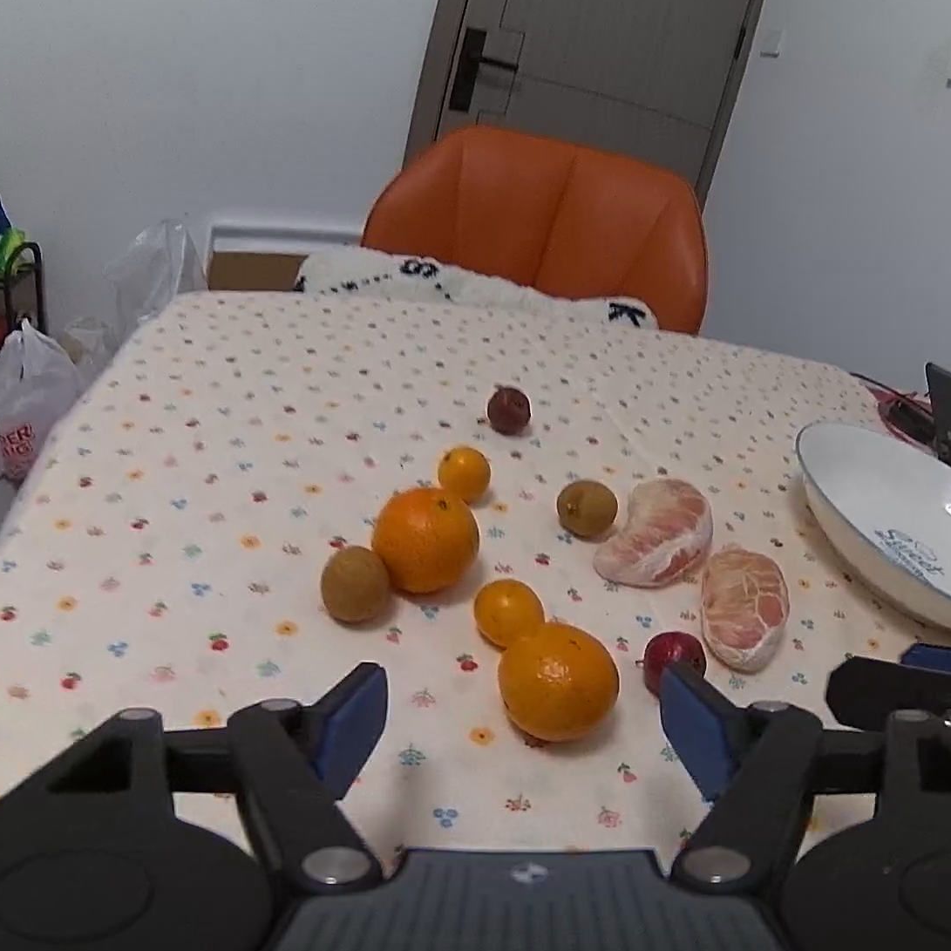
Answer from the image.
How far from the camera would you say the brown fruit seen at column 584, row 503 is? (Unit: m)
Approximately 0.291 m
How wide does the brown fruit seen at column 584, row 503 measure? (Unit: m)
Approximately 0.028 m
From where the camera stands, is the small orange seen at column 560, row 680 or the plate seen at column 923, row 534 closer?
The small orange
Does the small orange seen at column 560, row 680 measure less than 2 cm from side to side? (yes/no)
No
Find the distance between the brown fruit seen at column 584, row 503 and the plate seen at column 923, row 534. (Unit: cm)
Approximately 25.6 cm
